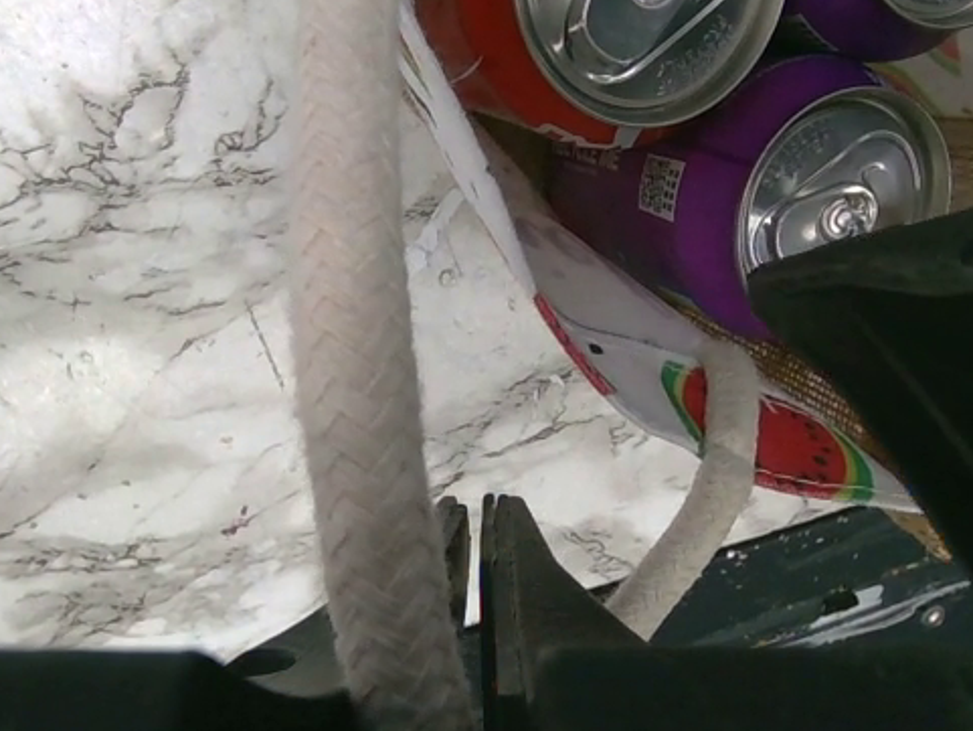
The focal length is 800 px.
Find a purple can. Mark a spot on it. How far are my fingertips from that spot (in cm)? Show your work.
Where the fingertips would meet: at (476, 512), depth ~ 14.9 cm
Purple can: at (816, 154), depth ~ 16.2 cm
Forward = object depth - fingertip depth = 16.2 - 14.9 = 1.3 cm
Right of the fingertips ~ 6.9 cm
Down from the fingertips ~ -7.2 cm
Distance = sqrt(forward**2 + right**2 + down**2) = sqrt(1.3**2 + 6.9**2 + (-7.2)**2) = 10.1 cm
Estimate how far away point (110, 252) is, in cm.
23.9
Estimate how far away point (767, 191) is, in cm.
16.2
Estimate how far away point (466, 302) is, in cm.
27.6
